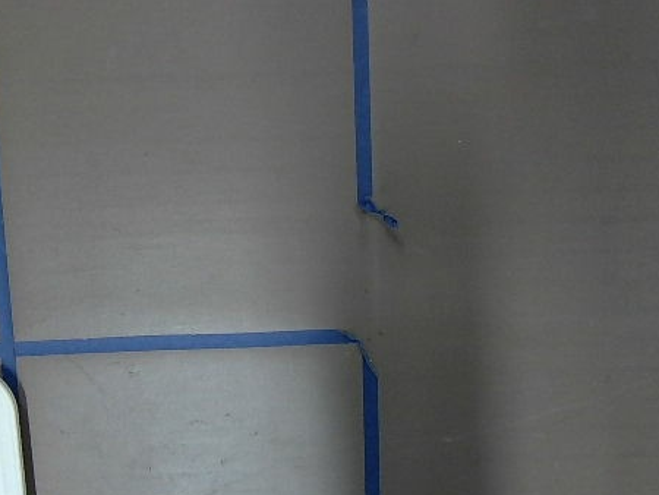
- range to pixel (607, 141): 440 mm
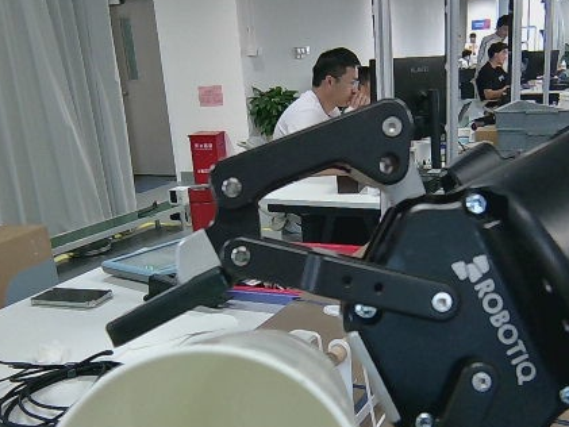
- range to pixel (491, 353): 172 mm
